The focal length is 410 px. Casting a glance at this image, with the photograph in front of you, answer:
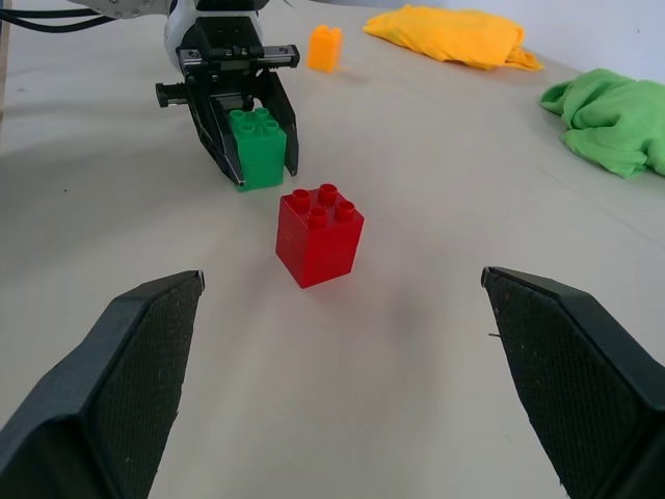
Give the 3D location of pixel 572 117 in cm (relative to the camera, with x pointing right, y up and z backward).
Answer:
(26.8, 14.0, -44.6)

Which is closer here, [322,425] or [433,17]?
[322,425]

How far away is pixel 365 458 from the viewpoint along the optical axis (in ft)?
0.486

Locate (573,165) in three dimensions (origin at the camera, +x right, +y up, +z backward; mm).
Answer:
(236, 77, -390)

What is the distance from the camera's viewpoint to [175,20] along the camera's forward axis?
25.9 centimetres

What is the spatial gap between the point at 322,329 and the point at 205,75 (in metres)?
0.178

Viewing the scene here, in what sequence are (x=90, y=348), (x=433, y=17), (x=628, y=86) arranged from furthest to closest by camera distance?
(x=433, y=17)
(x=628, y=86)
(x=90, y=348)

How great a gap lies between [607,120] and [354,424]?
410 mm

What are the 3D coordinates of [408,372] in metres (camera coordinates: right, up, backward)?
(0.036, -0.056, -0.180)

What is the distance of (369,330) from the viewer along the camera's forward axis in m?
0.197

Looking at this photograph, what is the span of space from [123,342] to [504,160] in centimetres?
37.6

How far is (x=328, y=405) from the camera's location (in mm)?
163

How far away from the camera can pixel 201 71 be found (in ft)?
0.838

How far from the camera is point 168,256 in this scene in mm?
215

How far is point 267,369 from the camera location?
0.172m

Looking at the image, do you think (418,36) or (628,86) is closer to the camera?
(628,86)

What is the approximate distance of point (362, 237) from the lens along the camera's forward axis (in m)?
0.252

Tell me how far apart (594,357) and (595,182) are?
1.222 ft

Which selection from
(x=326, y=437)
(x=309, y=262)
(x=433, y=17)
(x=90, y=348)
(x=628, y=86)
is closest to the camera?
(x=90, y=348)

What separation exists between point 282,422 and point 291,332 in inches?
1.75

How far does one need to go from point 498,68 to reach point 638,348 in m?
0.674

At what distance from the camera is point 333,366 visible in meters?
0.178
